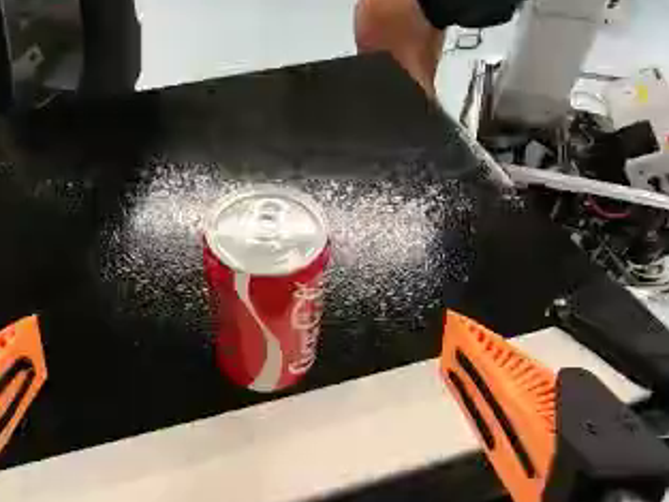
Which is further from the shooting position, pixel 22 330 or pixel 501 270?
pixel 501 270

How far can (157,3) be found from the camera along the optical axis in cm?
245.1

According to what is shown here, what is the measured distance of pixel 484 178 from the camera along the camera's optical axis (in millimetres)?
414

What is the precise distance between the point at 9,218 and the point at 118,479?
216 millimetres

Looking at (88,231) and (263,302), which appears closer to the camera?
(263,302)

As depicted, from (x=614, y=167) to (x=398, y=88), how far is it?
91.9cm

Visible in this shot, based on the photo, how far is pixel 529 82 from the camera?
1205mm

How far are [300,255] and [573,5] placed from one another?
3.543 ft

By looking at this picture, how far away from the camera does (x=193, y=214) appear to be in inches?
14.28

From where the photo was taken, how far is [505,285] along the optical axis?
0.35 metres

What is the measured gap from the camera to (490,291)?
343mm

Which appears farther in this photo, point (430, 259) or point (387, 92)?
point (387, 92)

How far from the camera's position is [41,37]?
1.765 feet

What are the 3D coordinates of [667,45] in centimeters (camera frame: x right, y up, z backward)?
(139.3, 87.8, -238.1)

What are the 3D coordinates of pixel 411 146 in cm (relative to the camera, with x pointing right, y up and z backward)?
(6.1, 8.7, -43.4)

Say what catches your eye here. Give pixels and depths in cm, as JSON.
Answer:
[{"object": "red can", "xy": [268, 293], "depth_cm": 21.4}]

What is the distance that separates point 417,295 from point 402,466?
0.347ft

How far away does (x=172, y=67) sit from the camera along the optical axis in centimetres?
204.0
